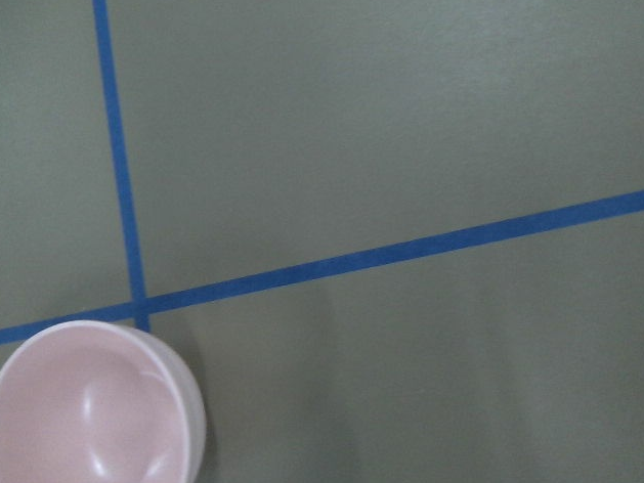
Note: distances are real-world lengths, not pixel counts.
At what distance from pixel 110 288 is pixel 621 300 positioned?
11.43 inches

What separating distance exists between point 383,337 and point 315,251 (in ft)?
0.200

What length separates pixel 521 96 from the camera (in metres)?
0.250

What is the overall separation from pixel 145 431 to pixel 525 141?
0.887 ft

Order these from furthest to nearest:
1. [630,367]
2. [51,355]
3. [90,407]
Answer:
[90,407]
[51,355]
[630,367]

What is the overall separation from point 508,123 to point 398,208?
0.073 m

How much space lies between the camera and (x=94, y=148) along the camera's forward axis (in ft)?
1.008

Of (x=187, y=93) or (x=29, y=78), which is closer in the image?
(x=187, y=93)

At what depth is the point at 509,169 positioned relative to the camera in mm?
250

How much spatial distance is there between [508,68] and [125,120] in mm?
233

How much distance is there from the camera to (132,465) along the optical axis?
0.278m

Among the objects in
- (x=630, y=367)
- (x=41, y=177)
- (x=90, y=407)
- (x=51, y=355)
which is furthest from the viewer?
(x=41, y=177)

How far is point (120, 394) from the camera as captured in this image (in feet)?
0.926

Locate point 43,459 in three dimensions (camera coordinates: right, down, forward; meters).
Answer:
(-0.157, 0.123, 0.265)

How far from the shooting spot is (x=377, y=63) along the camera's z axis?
26.9 centimetres

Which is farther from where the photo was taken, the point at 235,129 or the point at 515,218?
the point at 235,129

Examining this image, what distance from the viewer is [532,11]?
0.252 meters

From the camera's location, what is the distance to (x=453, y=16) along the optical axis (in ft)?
0.856

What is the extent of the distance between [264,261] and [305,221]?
0.111 ft

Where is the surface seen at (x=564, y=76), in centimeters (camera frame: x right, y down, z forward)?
(12.7, -8.7, 24.6)

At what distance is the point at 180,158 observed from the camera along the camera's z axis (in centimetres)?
29.3

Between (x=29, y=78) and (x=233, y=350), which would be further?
(x=29, y=78)

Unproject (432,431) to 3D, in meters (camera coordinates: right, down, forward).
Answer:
(0.058, 0.101, 0.251)
